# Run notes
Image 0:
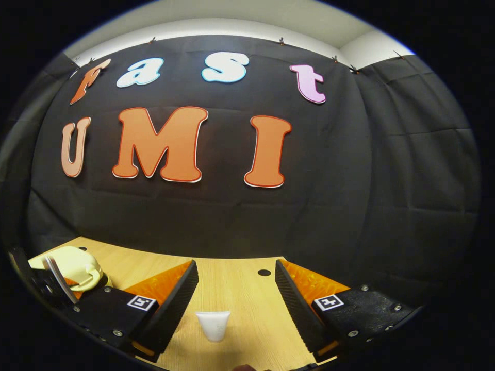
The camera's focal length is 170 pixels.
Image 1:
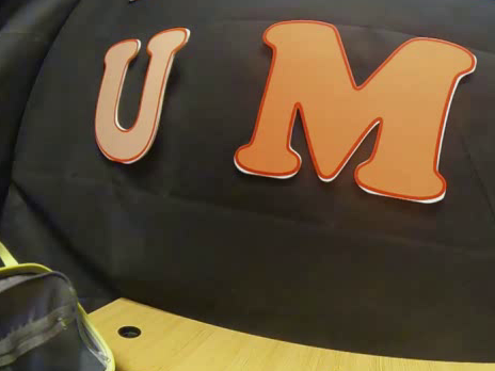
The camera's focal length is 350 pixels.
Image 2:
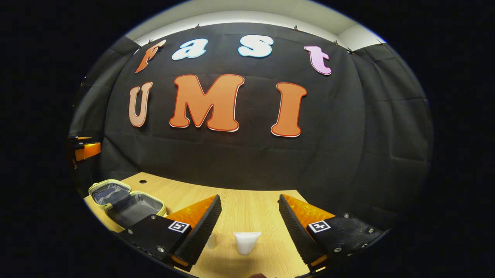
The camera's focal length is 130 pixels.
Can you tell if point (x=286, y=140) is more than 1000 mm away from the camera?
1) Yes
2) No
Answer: 2)
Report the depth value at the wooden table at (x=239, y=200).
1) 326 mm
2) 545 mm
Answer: 2)
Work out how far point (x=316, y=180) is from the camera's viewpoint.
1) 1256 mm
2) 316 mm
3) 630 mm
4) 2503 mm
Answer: 3)
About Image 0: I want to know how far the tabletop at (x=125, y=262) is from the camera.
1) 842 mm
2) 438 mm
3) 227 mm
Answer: 2)
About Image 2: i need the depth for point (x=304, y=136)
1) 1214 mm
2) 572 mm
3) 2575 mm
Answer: 2)
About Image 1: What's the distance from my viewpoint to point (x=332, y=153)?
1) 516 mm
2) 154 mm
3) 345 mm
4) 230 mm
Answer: 1)
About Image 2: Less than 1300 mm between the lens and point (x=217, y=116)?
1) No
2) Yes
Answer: 2)
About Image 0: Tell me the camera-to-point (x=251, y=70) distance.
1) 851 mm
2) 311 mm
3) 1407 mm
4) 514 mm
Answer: 4)
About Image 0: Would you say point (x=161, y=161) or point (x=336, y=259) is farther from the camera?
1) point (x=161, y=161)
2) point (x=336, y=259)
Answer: 2)
